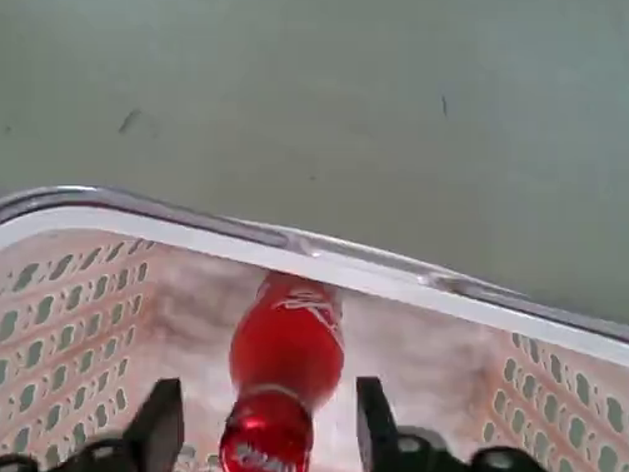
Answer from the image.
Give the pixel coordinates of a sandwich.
Not in the image
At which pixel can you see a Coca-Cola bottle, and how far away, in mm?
(279, 372), 179 mm
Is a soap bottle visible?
No
